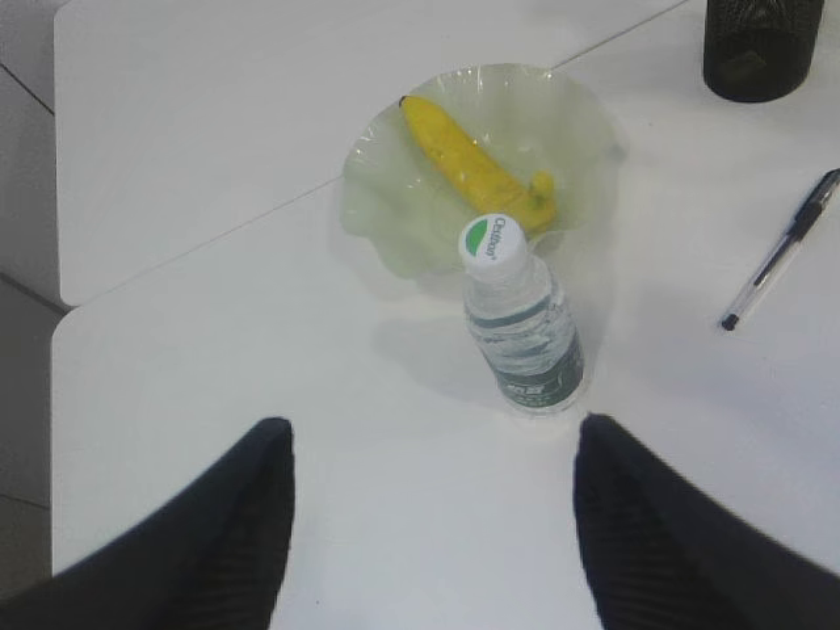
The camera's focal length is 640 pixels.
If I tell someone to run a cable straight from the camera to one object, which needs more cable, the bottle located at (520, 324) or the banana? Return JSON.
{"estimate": "the banana"}

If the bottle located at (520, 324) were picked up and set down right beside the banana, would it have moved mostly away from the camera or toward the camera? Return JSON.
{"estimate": "away from the camera"}

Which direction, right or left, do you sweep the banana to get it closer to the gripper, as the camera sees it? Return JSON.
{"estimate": "left"}

